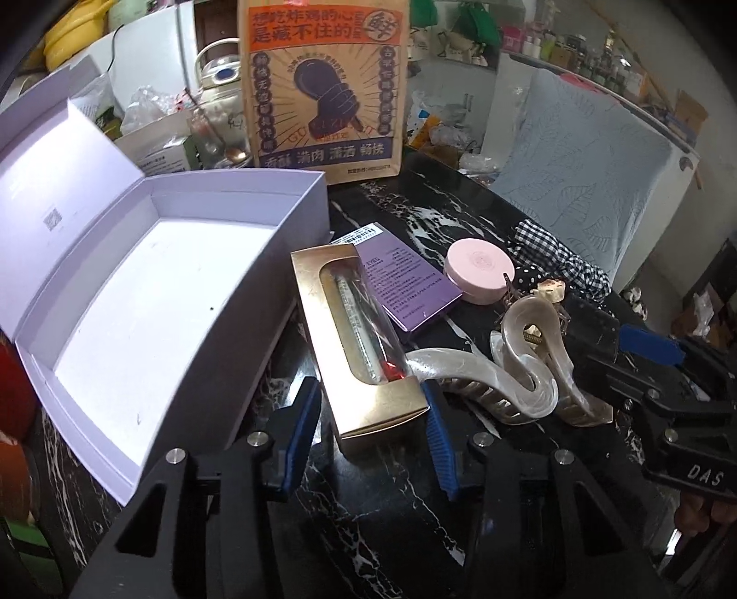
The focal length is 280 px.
1. I'd like the distance from the camera to the black marble table at <392, 507>.
Approx. 11.3 centimeters
2. Point to a brown paper bag, then give the depth in cm.
<322, 87>, 19.0 centimeters
3. Where in the image can you see the open white box?
<152, 295>
4. Give me the range from the camera to the pink round tin.
Approx. 17.6 centimeters
